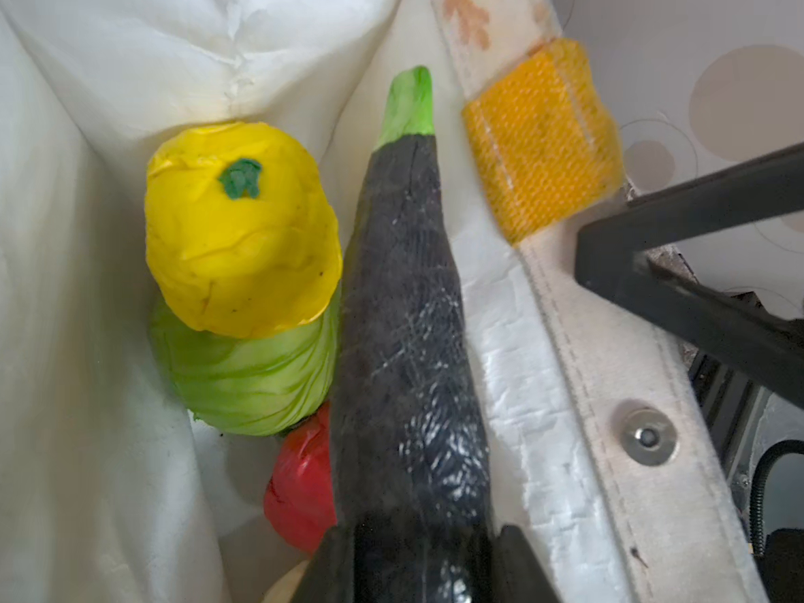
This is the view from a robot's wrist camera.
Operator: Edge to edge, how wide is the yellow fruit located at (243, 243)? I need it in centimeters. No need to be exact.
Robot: 6 centimeters, roughly.
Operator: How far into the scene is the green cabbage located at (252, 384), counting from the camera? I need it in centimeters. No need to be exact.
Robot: Approximately 18 centimeters.
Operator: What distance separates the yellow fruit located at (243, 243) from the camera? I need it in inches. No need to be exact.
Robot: Looks like 5 inches.
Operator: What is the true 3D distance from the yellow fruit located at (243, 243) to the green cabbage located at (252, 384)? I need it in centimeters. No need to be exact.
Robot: Somewhere around 7 centimeters.
